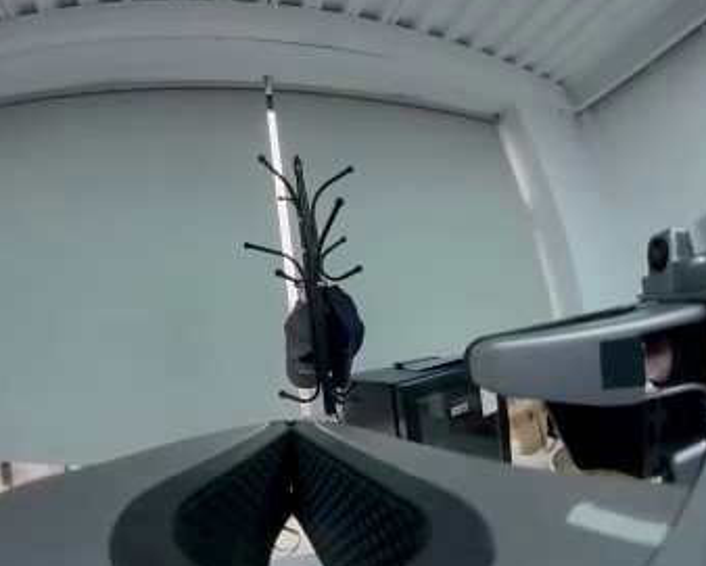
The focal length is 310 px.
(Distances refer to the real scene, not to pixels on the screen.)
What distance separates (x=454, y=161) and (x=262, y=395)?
178.8 cm

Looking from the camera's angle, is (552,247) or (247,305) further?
(552,247)

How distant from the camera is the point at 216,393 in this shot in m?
1.160

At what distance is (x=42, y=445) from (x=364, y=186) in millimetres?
1926

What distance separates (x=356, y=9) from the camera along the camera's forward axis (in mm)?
1511

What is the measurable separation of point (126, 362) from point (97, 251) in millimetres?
494

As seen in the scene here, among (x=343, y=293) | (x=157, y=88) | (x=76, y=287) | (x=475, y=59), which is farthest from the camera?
(x=475, y=59)

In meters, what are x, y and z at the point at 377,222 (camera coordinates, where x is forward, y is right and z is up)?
(1.617, 0.127, 0.310)

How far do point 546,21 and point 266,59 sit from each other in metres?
1.945

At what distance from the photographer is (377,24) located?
162.3 cm

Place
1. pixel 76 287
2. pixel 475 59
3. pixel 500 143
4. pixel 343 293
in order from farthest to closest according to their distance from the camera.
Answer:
pixel 500 143
pixel 475 59
pixel 76 287
pixel 343 293

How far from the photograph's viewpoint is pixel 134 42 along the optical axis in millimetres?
1087

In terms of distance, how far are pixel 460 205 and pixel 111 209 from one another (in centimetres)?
188.6

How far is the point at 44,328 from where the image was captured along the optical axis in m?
0.913

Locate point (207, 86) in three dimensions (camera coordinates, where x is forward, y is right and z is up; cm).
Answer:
(141.7, -75.2, 107.6)

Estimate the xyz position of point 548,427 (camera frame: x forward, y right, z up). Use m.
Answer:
(1.636, 1.131, -0.811)

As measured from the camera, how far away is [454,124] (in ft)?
6.844

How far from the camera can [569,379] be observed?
11.7 cm

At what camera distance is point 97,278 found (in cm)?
104.5

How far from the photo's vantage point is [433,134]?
1.964 meters

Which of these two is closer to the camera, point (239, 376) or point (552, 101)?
point (239, 376)

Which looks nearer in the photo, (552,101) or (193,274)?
(193,274)

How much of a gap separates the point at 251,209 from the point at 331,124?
0.713 m
